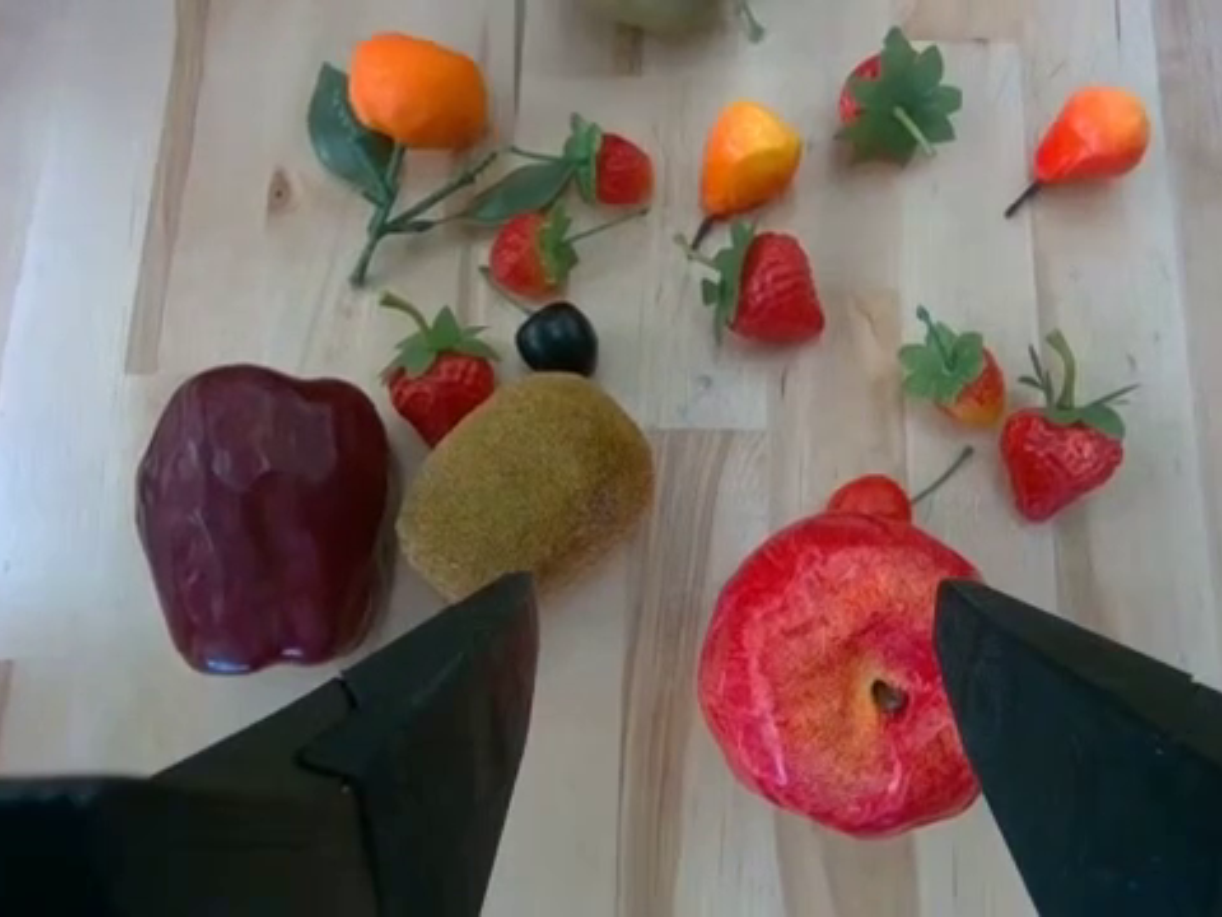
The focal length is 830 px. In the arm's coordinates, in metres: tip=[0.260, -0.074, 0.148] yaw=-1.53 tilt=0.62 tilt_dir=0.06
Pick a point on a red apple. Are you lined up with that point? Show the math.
Red apple: at (838, 668)
Spot straight below the gripper: (715, 649)
Error right in the picture: about 0.027 m
Error up in the picture: about -0.005 m
Picture right, in the arm's axes = (cos(yaw), sin(yaw)) = (cos(-1.53), sin(-1.53)) = (0.041, -0.999)
Picture up, in the arm's axes = (-sin(yaw), cos(yaw)) = (0.999, 0.041)
Move = error right * picture right + error up * picture up = 0.027 * (0.041, -0.999) + (-0.005) * (0.999, 0.041) = (-0.004, -0.027) m
New position = tip + move = (0.260, -0.074) + (-0.004, -0.027) = (0.256, -0.101) m
Length of the move = sqrt((-0.004)^2 + (-0.027)^2) = 0.027 m
Lined up (within 0.02 m)? 0.027 >= 0.02, so no
